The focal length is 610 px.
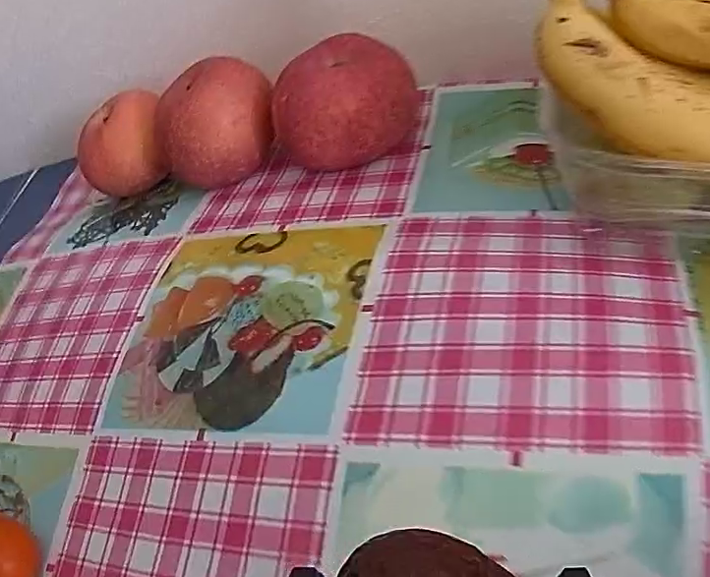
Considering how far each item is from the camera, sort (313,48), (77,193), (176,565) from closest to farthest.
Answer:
(176,565)
(313,48)
(77,193)

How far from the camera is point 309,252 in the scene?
286 millimetres

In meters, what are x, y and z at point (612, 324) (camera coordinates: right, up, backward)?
(0.094, -0.011, -0.209)

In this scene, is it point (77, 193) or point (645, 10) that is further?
point (77, 193)

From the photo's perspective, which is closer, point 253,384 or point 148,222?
point 253,384

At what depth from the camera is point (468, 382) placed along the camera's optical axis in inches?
8.26

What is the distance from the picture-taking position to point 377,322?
0.24 meters

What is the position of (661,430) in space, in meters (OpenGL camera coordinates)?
(0.100, -0.043, -0.175)

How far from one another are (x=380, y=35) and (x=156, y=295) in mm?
207

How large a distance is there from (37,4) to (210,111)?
22.1 cm

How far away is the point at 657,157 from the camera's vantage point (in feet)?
0.64

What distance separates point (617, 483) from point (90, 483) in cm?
21.1

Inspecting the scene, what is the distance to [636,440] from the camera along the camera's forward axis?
0.18 metres

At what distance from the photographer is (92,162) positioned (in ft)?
1.20

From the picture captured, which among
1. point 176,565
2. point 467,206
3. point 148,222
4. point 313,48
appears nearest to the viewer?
point 176,565

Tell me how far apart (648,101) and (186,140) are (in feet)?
0.79

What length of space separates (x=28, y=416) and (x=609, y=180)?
28.9 cm

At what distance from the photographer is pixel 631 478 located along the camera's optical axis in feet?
0.55

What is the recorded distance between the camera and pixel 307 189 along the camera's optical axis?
33.4cm

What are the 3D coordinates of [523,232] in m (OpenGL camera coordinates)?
(0.073, 0.026, -0.261)

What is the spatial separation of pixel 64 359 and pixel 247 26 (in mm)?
238

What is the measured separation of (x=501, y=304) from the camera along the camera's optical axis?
9.08 inches

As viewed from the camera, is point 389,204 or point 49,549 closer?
point 49,549
